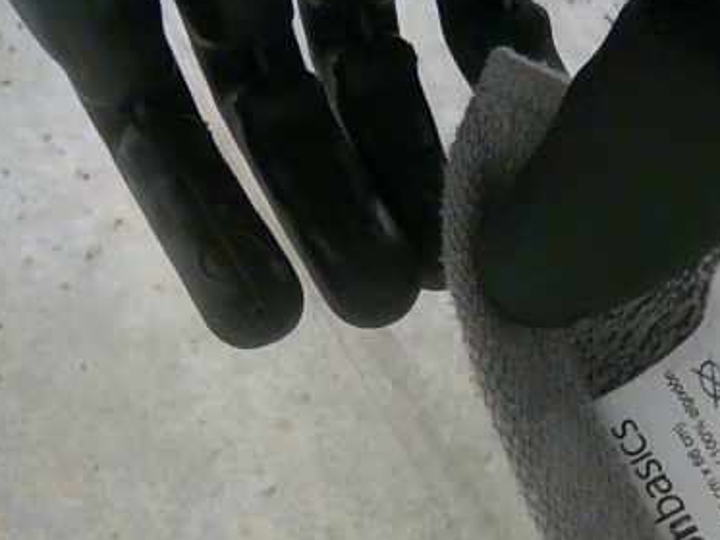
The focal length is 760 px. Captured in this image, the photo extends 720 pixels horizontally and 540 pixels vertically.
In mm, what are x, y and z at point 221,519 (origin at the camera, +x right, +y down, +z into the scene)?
(-120, 218, 663)

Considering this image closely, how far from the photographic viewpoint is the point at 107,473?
674 mm

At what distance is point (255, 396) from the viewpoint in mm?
712

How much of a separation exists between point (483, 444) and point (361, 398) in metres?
0.12

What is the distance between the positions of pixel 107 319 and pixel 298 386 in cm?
18.6

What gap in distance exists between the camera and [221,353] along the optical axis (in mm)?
726

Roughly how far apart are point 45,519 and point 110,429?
3.52 inches

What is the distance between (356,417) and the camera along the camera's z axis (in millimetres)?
710

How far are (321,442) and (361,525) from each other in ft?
0.28

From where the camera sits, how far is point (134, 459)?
68.0 centimetres

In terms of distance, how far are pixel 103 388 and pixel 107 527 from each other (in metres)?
0.12

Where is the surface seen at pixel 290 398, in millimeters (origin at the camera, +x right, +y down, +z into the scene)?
(-63, 121, 714)

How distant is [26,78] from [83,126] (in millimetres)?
80

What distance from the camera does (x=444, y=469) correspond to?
2.282ft

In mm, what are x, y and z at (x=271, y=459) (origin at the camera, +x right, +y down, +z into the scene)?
(-79, 172, 688)

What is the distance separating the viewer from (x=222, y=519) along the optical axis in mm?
663

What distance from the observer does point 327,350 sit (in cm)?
73.6

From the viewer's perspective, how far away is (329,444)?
69.8 cm
